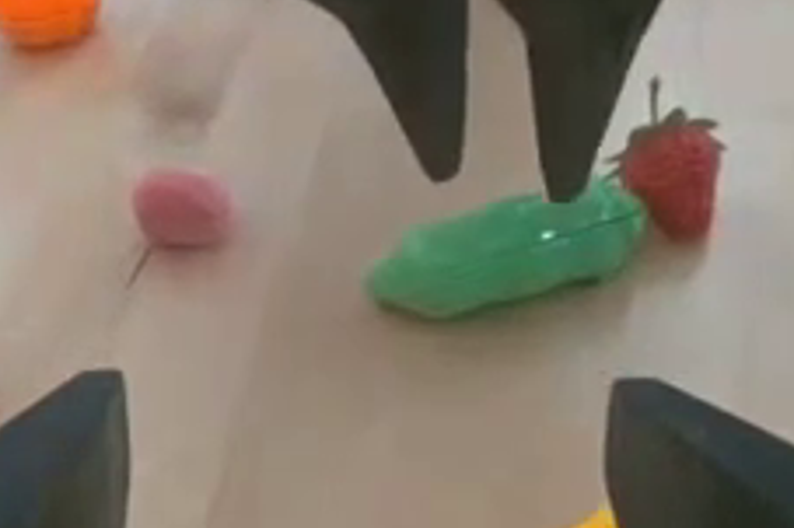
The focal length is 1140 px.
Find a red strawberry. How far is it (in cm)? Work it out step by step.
Pixel: (669, 162)
Edges: (628, 143), (714, 182)
Size in pixels = √((714 − 628)² + (182 − 143)²) = 94 px
True size ≈ 3.0 cm
Depth = focal length × true size / size in pixels = 1140 × 3.0 / 94 = 36.4 cm
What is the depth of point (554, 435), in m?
0.327
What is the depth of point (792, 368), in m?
0.333
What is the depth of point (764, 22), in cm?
46.9
